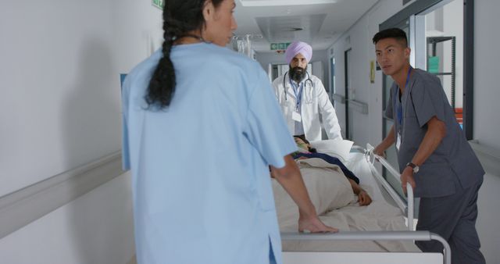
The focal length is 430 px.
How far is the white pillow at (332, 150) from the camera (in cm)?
353.9
